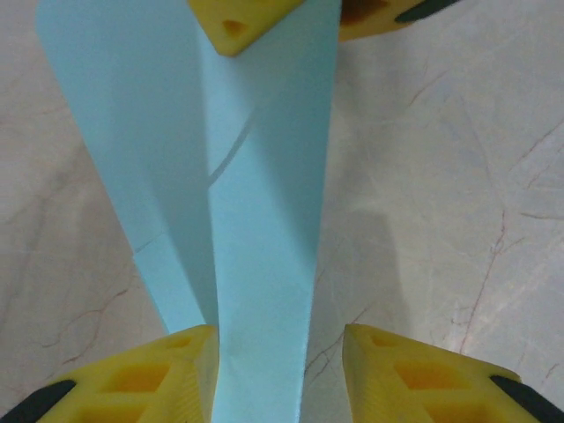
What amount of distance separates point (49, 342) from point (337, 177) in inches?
4.56

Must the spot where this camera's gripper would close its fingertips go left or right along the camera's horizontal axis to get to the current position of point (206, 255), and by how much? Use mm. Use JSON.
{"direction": "left", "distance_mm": 24}

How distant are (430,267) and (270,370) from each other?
60 mm

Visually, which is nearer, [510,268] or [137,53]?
[510,268]

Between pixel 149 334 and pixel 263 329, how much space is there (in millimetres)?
40

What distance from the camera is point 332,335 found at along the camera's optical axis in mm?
110

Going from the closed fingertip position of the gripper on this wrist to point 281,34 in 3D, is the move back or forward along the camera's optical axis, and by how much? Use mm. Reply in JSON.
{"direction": "back", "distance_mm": 27}

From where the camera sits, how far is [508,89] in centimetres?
11.3

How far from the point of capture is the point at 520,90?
11.3cm

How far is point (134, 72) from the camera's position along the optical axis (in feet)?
0.420

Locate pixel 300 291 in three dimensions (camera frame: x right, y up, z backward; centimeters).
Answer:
(0.7, -2.5, -10.8)

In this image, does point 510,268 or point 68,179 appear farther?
point 68,179

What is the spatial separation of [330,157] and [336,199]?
15 millimetres

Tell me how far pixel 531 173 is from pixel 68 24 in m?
0.178

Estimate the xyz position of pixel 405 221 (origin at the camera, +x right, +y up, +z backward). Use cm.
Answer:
(4.2, -0.3, -11.2)

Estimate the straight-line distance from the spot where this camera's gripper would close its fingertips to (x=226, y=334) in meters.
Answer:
0.027

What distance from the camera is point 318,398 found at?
0.353 ft

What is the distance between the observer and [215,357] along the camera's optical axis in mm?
91

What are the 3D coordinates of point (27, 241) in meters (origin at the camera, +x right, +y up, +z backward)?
(-0.093, -0.011, -0.127)

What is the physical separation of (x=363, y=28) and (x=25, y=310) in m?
0.141

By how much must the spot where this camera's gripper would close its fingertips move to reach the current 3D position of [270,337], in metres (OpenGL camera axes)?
(-0.003, -0.005, -0.017)

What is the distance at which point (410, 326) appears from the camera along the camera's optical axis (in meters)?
0.107

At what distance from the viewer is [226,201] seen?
115mm

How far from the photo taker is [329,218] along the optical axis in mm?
115
